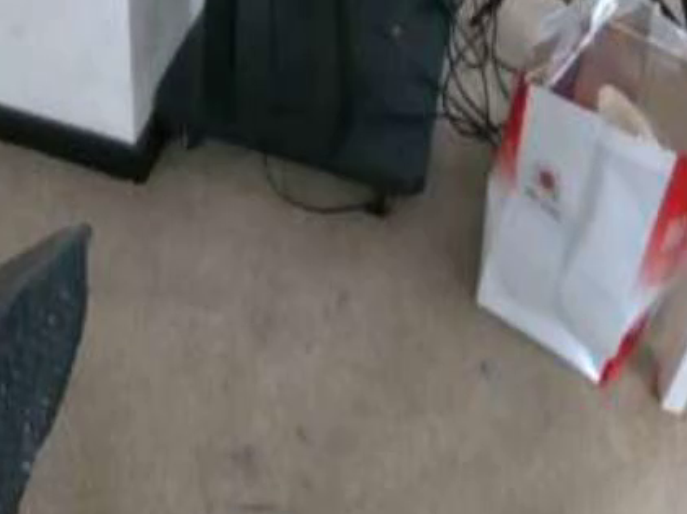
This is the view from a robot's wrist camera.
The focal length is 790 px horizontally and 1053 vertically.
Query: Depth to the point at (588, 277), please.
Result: 106.3cm, roughly.
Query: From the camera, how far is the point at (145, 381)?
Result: The point at (145, 381) sits about 104.7cm away.
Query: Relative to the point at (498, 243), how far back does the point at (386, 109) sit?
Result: About 18.7cm.
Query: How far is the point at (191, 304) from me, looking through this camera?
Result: It's roughly 112.4cm from the lens.
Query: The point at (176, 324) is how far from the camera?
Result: The camera is 110.3cm from the point at (176, 324).
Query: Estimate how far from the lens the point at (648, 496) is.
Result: It's 104.4cm away.
